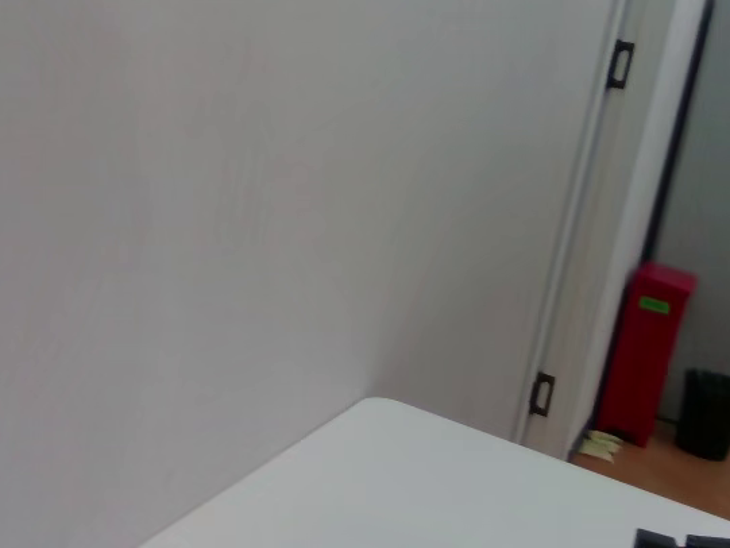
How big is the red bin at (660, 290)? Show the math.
True size ~ 54.9 cm
Edges: (619, 435), (667, 268)
Size in pixels = sqrt((667 - 619)**2 + (435 - 268)**2) = 174 px
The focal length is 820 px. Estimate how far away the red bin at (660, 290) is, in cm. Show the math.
Depth = focal length * true size / size in pixels = 820 * 54.9 / 174 = 258.7 cm
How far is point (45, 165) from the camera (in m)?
0.343
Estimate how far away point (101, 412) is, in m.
0.421
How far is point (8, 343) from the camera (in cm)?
35.2
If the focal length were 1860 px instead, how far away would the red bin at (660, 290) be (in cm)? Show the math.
Depth = focal length * true size / size in pixels = 1860 * 54.9 / 174 = 586.9 cm
